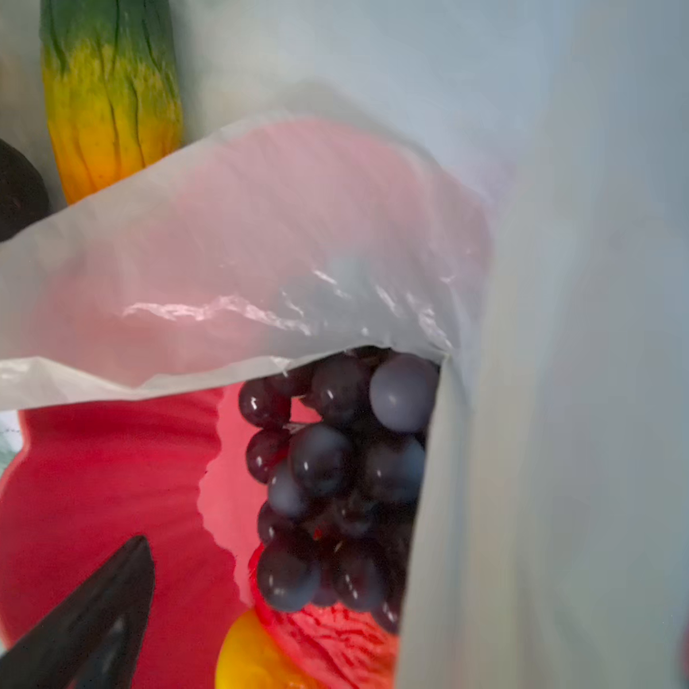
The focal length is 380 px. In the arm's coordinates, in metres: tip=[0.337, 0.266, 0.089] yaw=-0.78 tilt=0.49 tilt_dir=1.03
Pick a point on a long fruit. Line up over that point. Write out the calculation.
Long fruit: at (110, 75)
Spot straight below the gripper: (328, 526)
Offset right in the image ≈ -0.086 m
Offset up in the image ≈ 0.143 m
Image right, in the arm's axes = (cos(yaw), sin(yaw)) = (cos(-0.78), sin(-0.78)) = (0.711, -0.703)
Image up, in the arm's axes = (-sin(yaw), cos(yaw)) = (0.703, 0.711)
Move = offset right × image right + offset up × image up = -0.086 × (0.711, -0.703) + 0.143 × (0.703, 0.711) = (0.039, 0.162) m
New position = tip + move = (0.337, 0.266) + (0.039, 0.162) = (0.376, 0.428) m
Distance to move = √(0.039² + 0.162²) = 0.167 m
Lined up already (within 0.02 m)? 0.167 ≥ 0.02, so no
